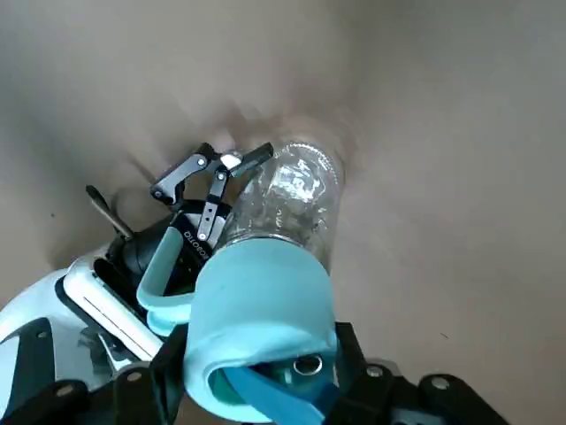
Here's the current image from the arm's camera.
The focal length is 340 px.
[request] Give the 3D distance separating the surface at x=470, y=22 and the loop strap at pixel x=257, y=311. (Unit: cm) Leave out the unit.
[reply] 25.8
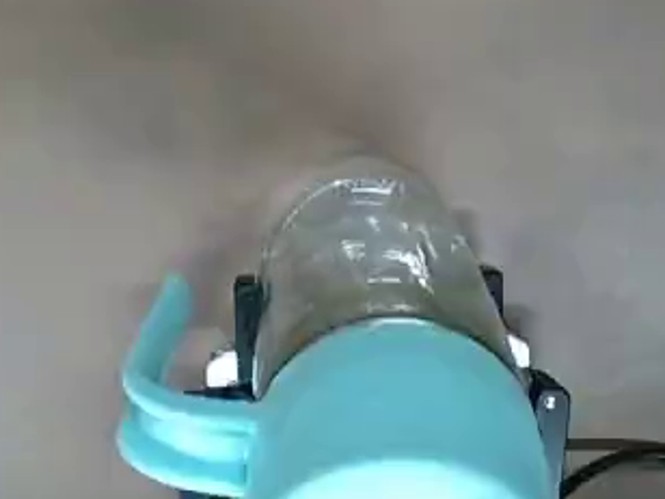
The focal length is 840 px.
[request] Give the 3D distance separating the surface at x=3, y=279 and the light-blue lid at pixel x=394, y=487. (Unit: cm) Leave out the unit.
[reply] 26.7
